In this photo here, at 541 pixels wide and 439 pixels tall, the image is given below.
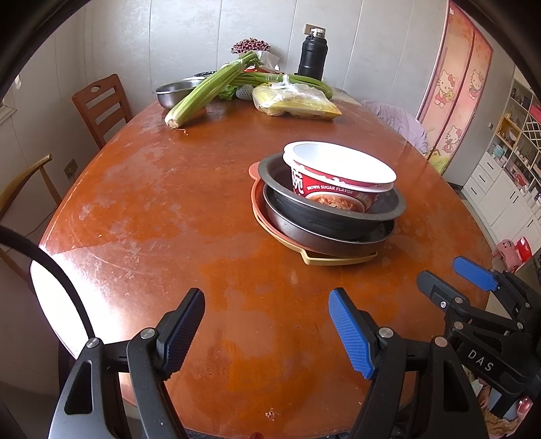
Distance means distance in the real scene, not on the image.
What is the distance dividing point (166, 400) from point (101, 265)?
194 millimetres

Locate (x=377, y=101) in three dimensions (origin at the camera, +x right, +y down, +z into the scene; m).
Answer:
(0.736, -0.908, 1.039)

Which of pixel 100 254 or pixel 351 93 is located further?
pixel 351 93

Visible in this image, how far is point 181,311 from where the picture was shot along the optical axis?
88mm

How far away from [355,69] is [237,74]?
0.993 metres

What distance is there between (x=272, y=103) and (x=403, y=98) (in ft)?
4.619

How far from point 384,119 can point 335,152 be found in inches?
51.22

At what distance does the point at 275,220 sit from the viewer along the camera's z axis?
169mm

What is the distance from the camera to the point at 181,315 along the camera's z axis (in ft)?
0.280

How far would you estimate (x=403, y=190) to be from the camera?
309mm

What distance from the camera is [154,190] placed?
243mm

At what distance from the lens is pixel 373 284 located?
7.44 inches

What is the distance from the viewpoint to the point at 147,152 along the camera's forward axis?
0.306 meters

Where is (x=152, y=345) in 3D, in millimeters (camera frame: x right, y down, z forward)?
(-47, 45, 66)

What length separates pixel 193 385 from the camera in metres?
0.120

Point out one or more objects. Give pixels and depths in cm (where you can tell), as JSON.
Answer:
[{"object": "tan tray", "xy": [338, 261], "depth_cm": 16.8}, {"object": "bagged yellow food pack", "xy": [294, 101], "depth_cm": 40.9}, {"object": "red-and-white paper noodle bowl", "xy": [338, 179], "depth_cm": 14.3}, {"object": "black flask", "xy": [313, 54]}, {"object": "orange-brown table", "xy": [189, 209], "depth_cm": 22.7}, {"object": "orange plate", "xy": [254, 196], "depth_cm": 19.7}]

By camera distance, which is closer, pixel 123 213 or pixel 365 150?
pixel 123 213

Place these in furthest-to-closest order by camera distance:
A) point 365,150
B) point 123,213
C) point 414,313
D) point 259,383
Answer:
point 365,150
point 123,213
point 414,313
point 259,383
